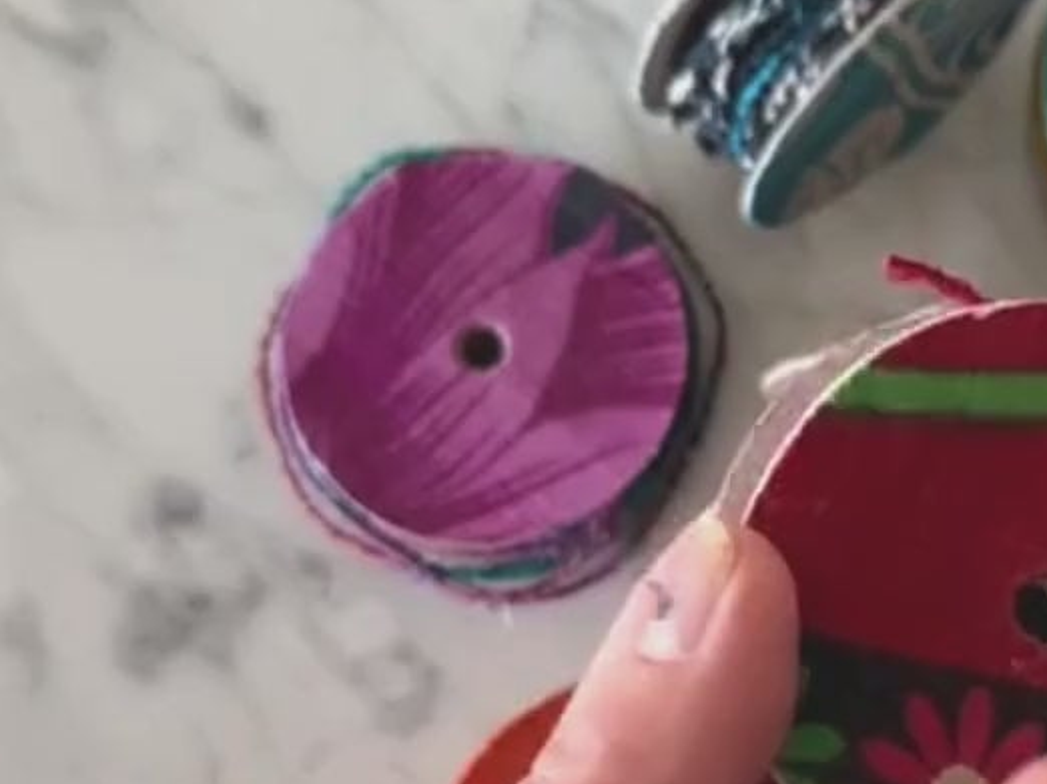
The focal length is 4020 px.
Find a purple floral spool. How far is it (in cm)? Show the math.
Position in the image: (492, 371)
Opposite edges: (311, 510), (670, 229)
Apparent size = √((670 − 311)² + (510 − 229)²) = 456 px
Actual size ≈ 5.2 cm
Distance = focal length × actual size ÷ apparent size = 4020 × 5.2 ÷ 456 = 45.8 cm
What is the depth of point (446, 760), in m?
0.47
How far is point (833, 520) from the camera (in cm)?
34.9
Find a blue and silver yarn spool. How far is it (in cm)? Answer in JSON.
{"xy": [839, 21], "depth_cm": 43.8}
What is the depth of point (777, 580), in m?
0.34
